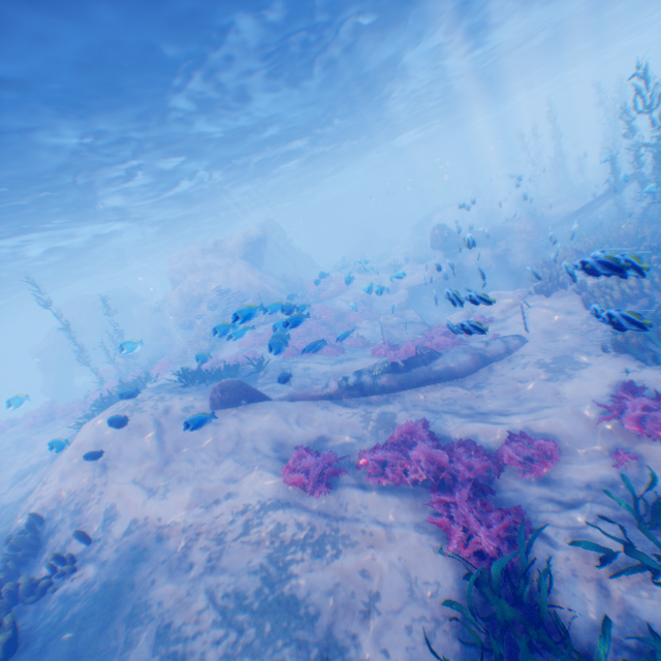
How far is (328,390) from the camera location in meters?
10.6

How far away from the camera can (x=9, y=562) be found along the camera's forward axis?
7492 millimetres

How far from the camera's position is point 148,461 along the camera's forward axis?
30.0 ft

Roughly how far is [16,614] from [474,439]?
1013 centimetres

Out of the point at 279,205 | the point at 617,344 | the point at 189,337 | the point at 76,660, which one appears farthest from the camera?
the point at 279,205

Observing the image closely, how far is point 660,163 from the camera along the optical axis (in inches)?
457

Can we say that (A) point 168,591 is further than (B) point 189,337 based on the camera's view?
No

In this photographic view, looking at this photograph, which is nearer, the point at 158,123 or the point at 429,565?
the point at 429,565

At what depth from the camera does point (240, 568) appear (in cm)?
607

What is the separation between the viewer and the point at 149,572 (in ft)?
21.3

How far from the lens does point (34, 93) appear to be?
994 centimetres

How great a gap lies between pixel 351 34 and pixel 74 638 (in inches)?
794

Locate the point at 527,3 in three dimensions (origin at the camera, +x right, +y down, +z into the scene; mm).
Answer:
(10585, -17587, 17781)

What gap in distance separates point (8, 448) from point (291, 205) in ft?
158

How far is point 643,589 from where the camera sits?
4289mm

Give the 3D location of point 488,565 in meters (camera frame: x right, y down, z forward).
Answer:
(2.42, 3.61, 5.07)

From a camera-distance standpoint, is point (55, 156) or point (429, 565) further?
point (55, 156)

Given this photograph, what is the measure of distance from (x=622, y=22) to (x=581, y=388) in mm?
40813

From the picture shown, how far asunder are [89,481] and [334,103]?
22.4 m

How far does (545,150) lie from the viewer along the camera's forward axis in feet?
183

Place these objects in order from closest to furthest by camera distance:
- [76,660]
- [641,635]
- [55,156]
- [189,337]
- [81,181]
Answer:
[641,635] → [76,660] → [55,156] → [81,181] → [189,337]

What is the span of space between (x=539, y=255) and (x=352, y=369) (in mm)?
14010

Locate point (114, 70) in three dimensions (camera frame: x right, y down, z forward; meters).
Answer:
(-6.78, -8.14, 10.35)
